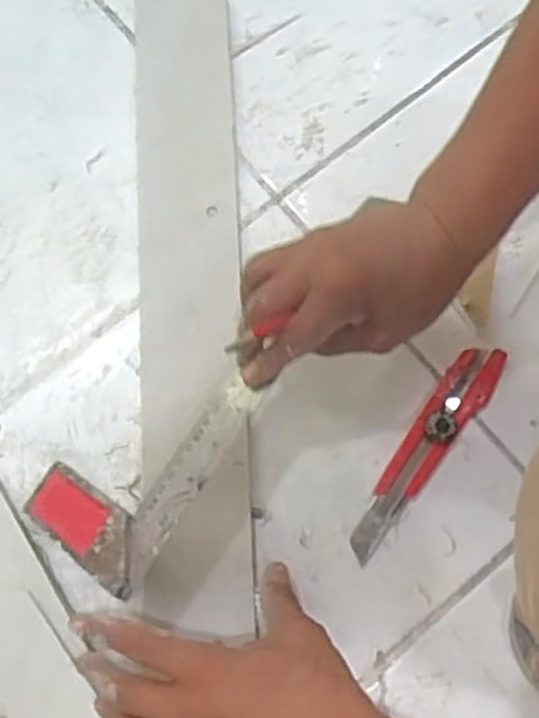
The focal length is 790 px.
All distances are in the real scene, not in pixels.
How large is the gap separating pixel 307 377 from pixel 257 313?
0.368ft

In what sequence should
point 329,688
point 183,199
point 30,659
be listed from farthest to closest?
point 183,199 → point 30,659 → point 329,688

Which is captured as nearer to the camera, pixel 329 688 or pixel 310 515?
pixel 329 688

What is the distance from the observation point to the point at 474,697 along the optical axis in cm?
50.6

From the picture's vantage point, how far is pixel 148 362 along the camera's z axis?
55.3 centimetres

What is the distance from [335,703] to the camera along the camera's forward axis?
391mm

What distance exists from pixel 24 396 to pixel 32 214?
0.453 feet

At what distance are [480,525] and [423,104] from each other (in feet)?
1.051

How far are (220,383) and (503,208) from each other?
0.221m

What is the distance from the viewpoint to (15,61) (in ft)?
2.017

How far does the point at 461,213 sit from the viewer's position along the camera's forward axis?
42.6 cm

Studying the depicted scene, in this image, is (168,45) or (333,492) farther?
(168,45)

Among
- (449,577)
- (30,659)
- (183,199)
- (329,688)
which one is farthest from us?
(183,199)

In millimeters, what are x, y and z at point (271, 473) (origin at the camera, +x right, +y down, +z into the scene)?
(1, 78, 536)

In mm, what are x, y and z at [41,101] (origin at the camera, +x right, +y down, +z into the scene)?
(-175, -196, 613)

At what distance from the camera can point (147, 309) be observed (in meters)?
0.567

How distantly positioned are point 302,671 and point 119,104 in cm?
43.3

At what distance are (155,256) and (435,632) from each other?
0.326m

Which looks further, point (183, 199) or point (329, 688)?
point (183, 199)

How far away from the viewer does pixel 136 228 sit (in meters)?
0.587

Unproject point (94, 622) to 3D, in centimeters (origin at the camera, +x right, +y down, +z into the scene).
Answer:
(-9.6, 14.5, 43.1)

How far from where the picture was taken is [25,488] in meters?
0.533

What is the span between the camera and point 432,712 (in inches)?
19.81
